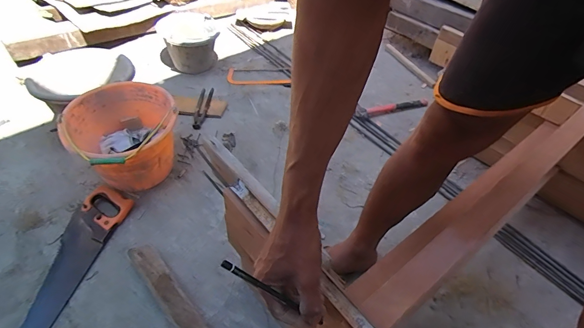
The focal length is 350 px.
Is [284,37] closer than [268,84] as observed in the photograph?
No

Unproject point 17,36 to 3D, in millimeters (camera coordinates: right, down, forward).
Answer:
(-1416, -657, 1793)

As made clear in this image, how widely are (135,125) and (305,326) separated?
86.2 centimetres

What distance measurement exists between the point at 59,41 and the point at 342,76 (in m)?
1.415

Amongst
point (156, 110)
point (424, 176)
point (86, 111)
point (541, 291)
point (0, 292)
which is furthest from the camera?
point (156, 110)

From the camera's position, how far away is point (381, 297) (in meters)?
0.466

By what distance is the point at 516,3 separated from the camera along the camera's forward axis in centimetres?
44.6

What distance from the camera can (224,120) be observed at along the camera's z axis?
1222 millimetres

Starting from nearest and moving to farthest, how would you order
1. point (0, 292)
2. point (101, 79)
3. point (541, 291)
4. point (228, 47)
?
1. point (0, 292)
2. point (541, 291)
3. point (101, 79)
4. point (228, 47)

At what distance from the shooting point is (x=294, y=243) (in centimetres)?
38.7

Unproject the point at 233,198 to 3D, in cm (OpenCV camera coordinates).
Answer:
(-9.6, 5.7, 57.9)

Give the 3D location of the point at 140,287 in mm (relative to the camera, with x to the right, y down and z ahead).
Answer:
(-355, 291, 823)

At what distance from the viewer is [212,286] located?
835 millimetres

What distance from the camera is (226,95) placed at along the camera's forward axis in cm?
130.8

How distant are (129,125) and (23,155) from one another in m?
0.331

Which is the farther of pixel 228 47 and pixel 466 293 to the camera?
pixel 228 47

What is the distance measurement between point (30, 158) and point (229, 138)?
22.87 inches

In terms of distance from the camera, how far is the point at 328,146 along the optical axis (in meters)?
0.380

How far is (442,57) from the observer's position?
1.059 m

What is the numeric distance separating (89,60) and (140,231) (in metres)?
0.738

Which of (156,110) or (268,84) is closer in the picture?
(156,110)

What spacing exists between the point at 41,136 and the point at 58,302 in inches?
23.39

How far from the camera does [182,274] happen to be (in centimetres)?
83.8
